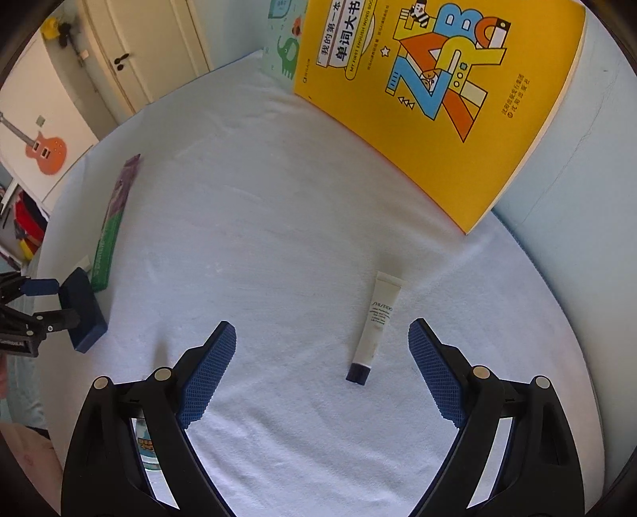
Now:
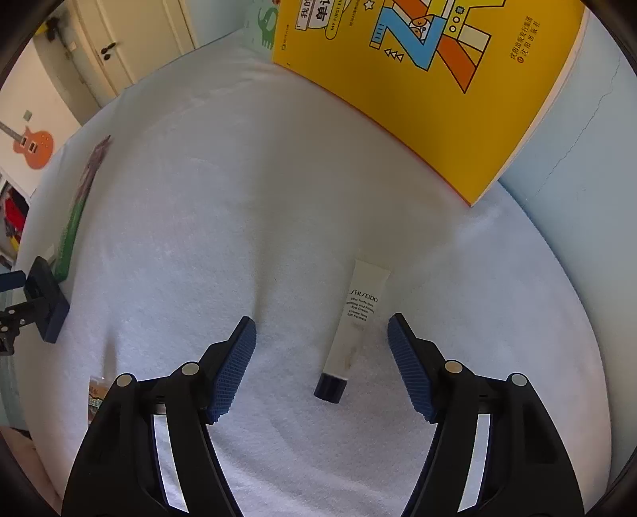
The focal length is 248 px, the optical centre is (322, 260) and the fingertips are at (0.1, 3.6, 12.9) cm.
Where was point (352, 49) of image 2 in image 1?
[369, 93]
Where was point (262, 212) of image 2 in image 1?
[300, 237]
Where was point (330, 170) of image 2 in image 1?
[352, 202]
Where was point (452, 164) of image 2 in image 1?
[451, 200]
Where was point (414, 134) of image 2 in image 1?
[421, 173]
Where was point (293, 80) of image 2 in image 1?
[315, 114]
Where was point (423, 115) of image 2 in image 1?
[429, 159]
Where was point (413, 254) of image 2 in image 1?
[418, 274]
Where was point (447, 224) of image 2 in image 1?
[446, 249]
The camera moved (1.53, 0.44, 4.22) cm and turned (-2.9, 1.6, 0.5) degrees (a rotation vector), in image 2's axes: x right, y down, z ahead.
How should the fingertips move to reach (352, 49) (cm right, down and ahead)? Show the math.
Match in image 1: (369, 93)
Lens distortion: too large to triangulate
Estimated depth ≈ 16.0 cm
Right of the camera ≈ 2.7 cm
Down from the camera ≈ -18.9 cm
Offset = (right, down, depth) − fingertips = (2.7, -18.9, 16.0) − (0.1, 3.6, 12.9) = (2.6, -22.5, 3.1) cm
Is that point where the fingertips would close? no
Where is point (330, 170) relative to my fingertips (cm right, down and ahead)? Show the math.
Match in image 1: (352, 202)
Lens distortion: too large to triangulate
Estimated depth ≈ 16.3 cm
Right of the camera ≈ 0.6 cm
Down from the camera ≈ -6.3 cm
Offset = (right, down, depth) − fingertips = (0.6, -6.3, 16.3) − (0.1, 3.6, 12.9) = (0.5, -9.9, 3.4) cm
Is that point where the fingertips would close? no
